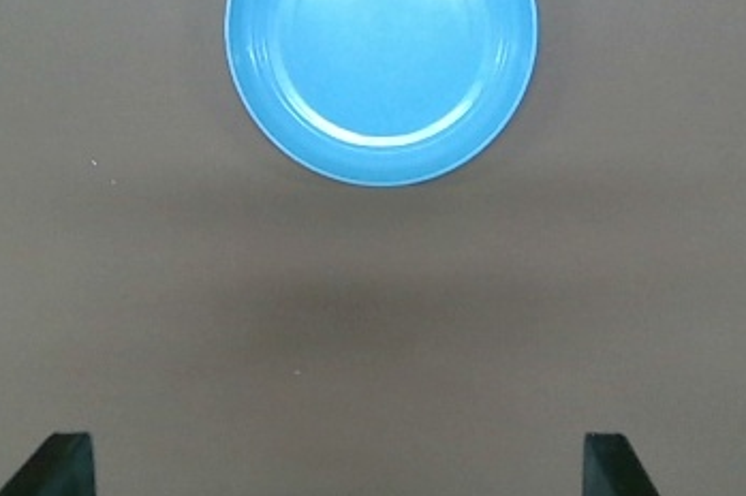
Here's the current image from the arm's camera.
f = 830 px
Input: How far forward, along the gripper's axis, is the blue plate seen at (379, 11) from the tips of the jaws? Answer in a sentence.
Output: The forward distance from the fingertips along the approach axis to the blue plate seen at (379, 11) is 38.5 centimeters.
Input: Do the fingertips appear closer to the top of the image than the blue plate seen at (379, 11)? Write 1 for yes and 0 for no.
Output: 0.
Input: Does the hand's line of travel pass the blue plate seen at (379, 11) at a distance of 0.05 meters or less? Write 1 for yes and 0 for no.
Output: 0
